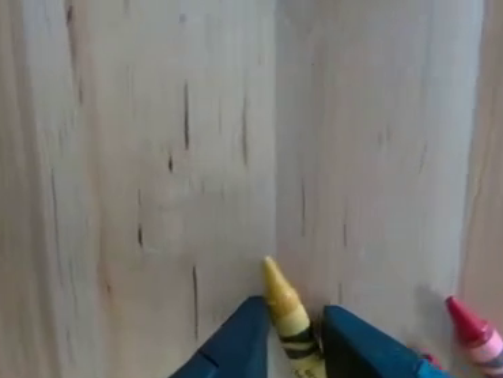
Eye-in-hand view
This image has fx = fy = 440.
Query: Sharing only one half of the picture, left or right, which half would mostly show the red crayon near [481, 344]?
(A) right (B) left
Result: A
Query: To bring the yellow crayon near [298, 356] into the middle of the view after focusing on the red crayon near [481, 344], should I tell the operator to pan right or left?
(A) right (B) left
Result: B
